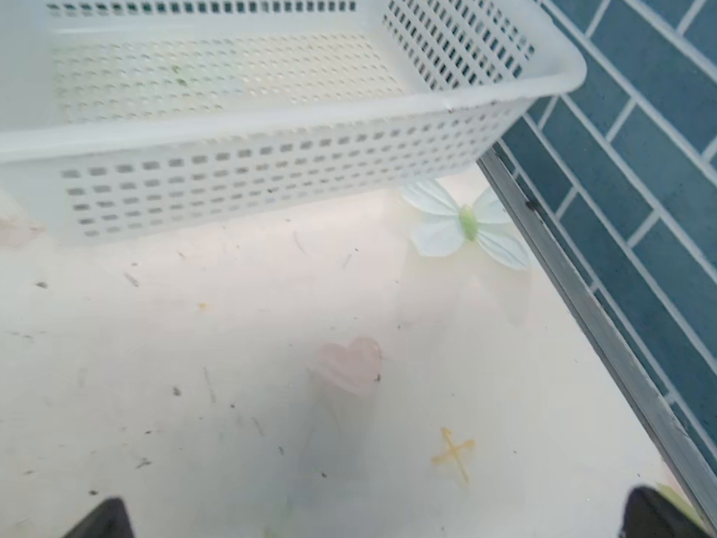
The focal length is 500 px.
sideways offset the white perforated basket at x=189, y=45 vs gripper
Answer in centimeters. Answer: left by 13.6
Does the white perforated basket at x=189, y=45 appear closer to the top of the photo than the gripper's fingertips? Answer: yes
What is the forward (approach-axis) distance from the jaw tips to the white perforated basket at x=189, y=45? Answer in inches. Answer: 13.9
